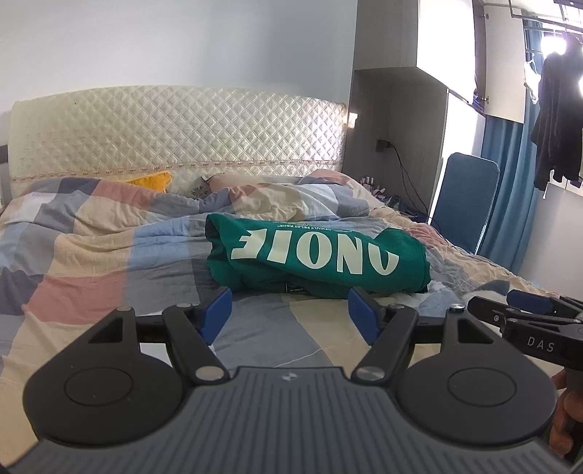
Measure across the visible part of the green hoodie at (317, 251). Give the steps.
Actual span ≈ 14.5 cm
Edges: (314, 295), (320, 227)
Span in pixels = √((320 − 314)² + (295 − 227)²) = 68 px
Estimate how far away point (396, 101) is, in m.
1.636
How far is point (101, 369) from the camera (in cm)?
5.3
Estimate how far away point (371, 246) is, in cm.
55.0
